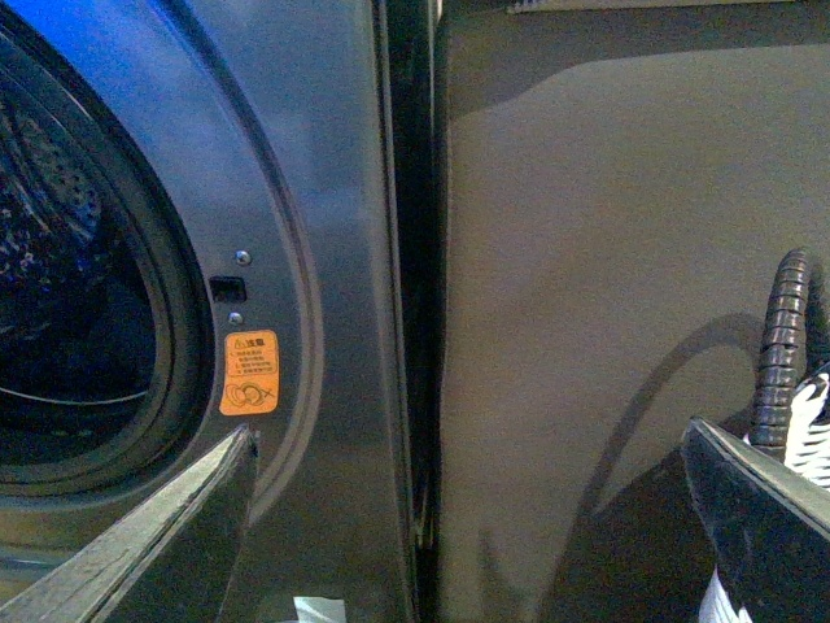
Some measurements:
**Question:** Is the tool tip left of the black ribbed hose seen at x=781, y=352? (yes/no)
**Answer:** Yes.

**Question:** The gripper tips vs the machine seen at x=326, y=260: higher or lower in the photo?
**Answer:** In the photo, the gripper tips appear lower than the machine seen at x=326, y=260.

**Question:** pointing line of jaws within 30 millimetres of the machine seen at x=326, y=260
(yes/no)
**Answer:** No.

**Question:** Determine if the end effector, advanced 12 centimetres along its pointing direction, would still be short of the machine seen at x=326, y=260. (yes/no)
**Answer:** Yes.

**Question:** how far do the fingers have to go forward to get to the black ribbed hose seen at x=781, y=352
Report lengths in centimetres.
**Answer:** 7 centimetres ahead.

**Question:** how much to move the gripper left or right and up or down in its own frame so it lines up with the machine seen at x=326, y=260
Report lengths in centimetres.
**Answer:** You'd move 5 centimetres to the left and 4 centimetres down.

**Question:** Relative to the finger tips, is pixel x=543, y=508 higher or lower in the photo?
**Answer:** Pixel x=543, y=508 is lower in the photo.

